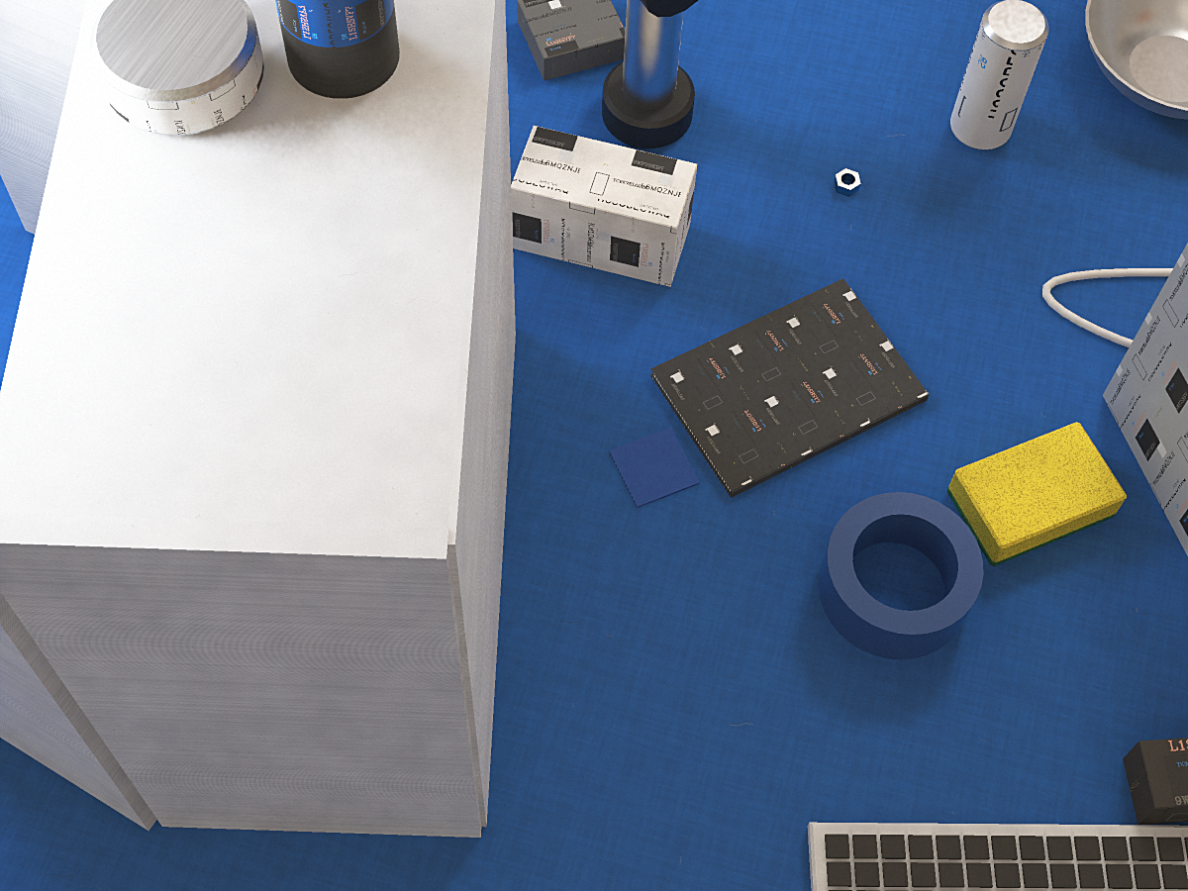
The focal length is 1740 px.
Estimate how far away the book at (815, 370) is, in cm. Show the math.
True span ≈ 18.1 cm
Opposite edges: (689, 433), (885, 336)
Span in the image = sqrt((885 - 689)^2 + (433 - 336)^2) = 219 px
Depth = focal length * true span / span in the image = 1740 * 18.1 / 219 = 143.8 cm
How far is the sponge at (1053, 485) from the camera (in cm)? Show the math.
True span ≈ 11.4 cm
Opposite edges: (965, 521), (1106, 464)
Span in the image = sqrt((1106 - 965)^2 + (521 - 464)^2) = 152 px
Depth = focal length * true span / span in the image = 1740 * 11.4 / 152 = 130.5 cm
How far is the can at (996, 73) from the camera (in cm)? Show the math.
True span ≈ 5.2 cm
Opposite edges: (968, 64), (1029, 85)
Span in the image = sqrt((1029 - 968)^2 + (85 - 64)^2) = 65 px
Depth = focal length * true span / span in the image = 1740 * 5.2 / 65 = 139.2 cm
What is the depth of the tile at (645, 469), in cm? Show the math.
True span ≈ 5.2 cm
Opposite edges: (623, 479), (685, 454)
Span in the image = sqrt((685 - 623)^2 + (479 - 454)^2) = 67 px
Depth = focal length * true span / span in the image = 1740 * 5.2 / 67 = 135.0 cm
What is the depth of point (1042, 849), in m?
1.19
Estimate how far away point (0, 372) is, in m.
1.36
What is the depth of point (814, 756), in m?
1.23
